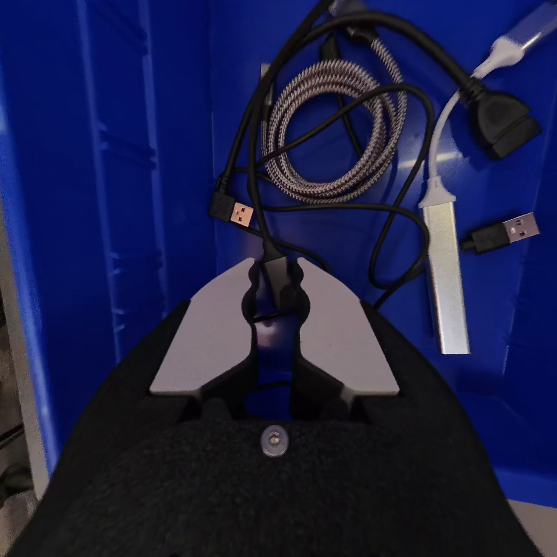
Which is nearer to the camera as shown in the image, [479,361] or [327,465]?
[327,465]

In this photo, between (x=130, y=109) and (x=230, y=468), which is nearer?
(x=230, y=468)

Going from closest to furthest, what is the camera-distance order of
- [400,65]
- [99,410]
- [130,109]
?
[99,410]
[130,109]
[400,65]

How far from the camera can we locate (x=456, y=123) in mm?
125

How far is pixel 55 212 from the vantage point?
0.245 feet

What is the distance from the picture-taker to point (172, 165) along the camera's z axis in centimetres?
12.0

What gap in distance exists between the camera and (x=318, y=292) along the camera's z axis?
98 millimetres

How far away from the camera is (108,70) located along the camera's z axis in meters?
0.087

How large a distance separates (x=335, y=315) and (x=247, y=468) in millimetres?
55

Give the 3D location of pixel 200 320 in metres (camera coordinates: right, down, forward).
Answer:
(-0.028, 0.015, 0.085)

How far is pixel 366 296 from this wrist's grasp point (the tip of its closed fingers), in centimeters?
6.1

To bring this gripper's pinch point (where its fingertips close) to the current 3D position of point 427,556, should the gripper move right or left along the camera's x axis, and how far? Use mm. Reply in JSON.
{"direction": "right", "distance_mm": 24}

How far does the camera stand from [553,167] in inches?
4.54

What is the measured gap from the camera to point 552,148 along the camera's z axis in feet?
0.381

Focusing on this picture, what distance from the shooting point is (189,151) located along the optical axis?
0.131m

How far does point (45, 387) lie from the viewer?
0.247 ft

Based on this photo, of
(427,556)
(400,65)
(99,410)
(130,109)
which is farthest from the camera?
(400,65)

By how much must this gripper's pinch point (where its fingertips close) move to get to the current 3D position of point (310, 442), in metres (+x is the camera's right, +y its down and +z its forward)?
(0.008, 0.044, -0.095)

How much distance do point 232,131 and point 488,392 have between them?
0.748ft

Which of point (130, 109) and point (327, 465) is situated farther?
point (130, 109)

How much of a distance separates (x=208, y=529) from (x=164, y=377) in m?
0.037

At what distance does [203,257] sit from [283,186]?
6.6 centimetres

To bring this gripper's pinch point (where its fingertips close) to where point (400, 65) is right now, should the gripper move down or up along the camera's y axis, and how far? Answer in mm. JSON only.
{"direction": "up", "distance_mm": 106}

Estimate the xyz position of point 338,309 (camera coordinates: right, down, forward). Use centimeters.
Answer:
(2.3, 1.2, 9.0)

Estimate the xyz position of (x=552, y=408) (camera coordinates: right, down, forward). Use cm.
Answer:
(13.2, 6.3, 11.3)

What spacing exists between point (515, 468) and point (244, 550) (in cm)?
13.5
